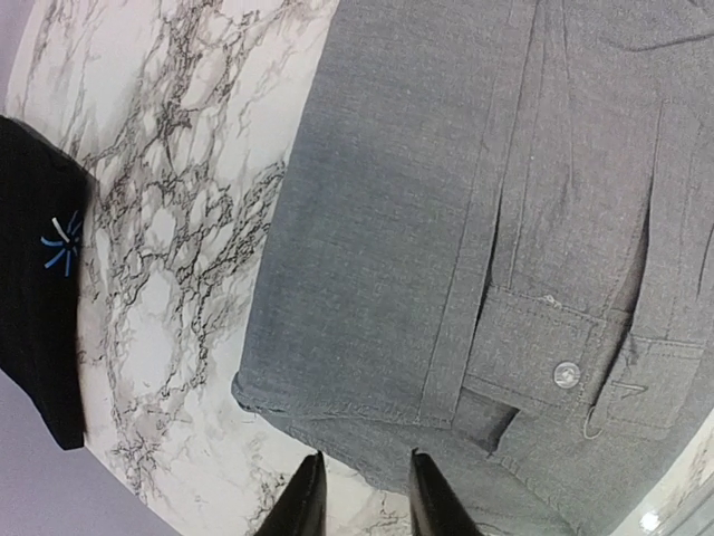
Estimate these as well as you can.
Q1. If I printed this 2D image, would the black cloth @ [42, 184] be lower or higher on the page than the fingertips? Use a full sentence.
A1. The black cloth @ [42, 184] is higher in the 2D image.

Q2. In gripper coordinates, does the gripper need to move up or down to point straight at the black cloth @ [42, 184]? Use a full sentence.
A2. For pointing at the black cloth @ [42, 184], the required vertical shift in the tool frame is up.

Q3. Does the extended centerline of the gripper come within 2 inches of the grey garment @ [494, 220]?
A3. no

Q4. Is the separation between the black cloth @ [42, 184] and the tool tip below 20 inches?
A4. yes

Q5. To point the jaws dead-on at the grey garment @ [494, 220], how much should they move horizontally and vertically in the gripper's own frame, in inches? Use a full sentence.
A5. Aligning the claw with the grey garment @ [494, 220] in the gripper frame takes 2.1 inches right and 1.8 inches up.

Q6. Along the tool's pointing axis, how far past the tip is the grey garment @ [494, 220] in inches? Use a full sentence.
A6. The forward distance from the fingertips along the approach axis to the grey garment @ [494, 220] is 3.4 inches.

